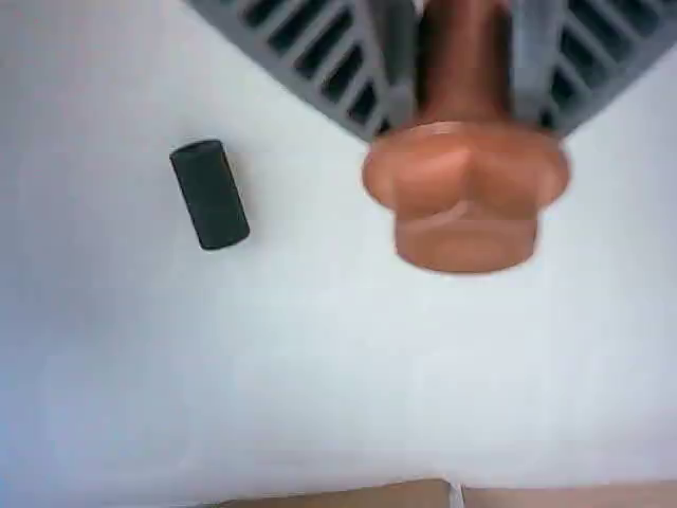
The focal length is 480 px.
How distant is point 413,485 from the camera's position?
31.0 cm

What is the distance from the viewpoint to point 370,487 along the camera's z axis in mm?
315

